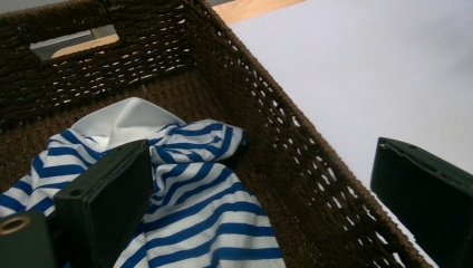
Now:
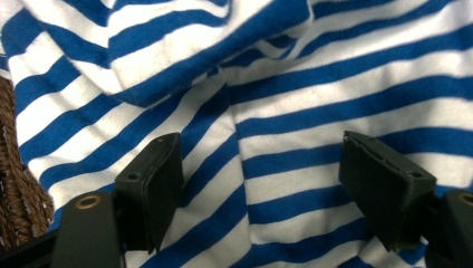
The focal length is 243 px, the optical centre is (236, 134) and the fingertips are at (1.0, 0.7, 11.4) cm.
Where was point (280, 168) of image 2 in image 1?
[169, 261]
